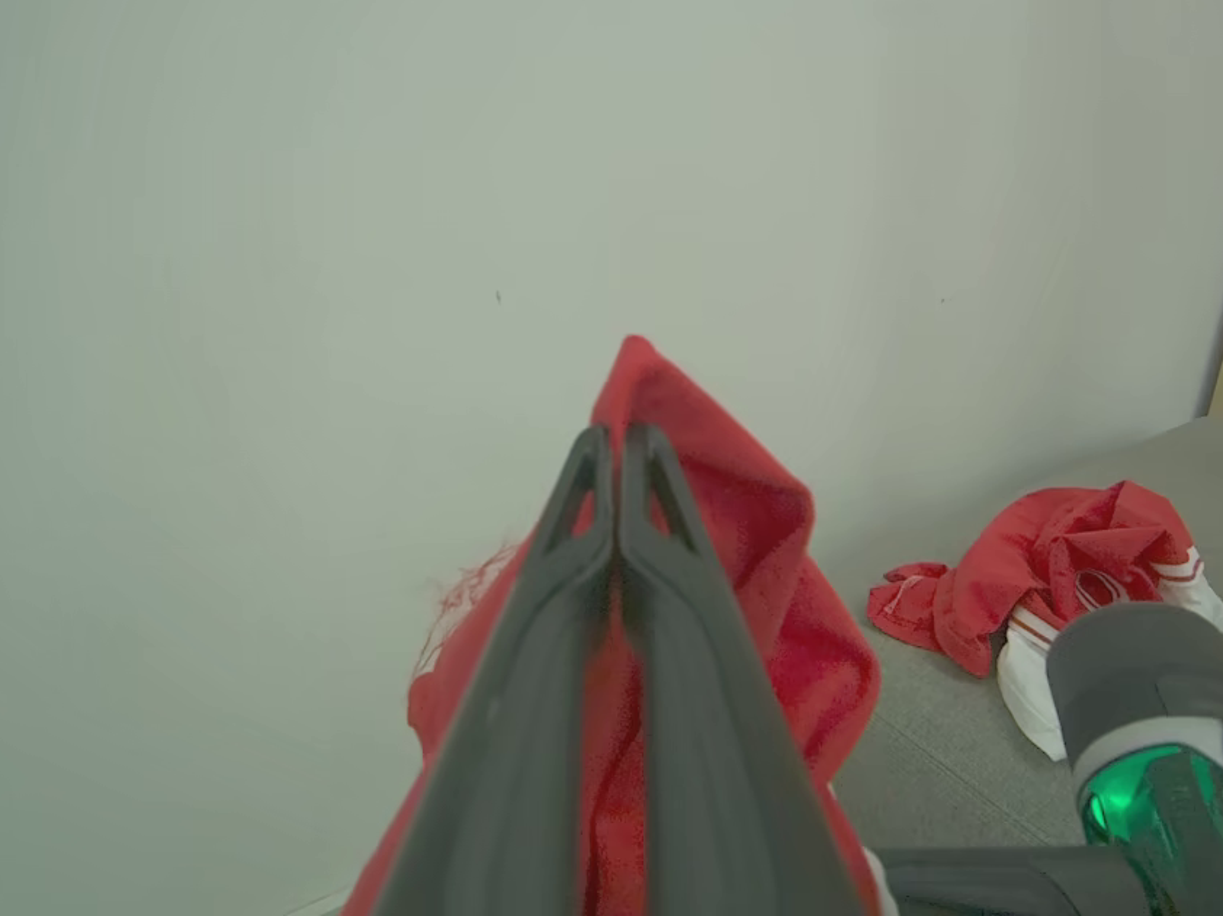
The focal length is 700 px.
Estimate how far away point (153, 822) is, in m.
0.521
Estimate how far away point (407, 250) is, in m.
0.505
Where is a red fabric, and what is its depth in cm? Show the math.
Pixel: (1069, 533)
Edges: (893, 635), (1174, 511)
Size in pixels = √((1174 - 893)² + (635 - 511)²) = 307 px
Physical size ≈ 22.3 cm
Depth = focal length × physical size / size in pixels = 700 × 22.3 / 307 = 50.8 cm
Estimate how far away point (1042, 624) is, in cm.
48.4
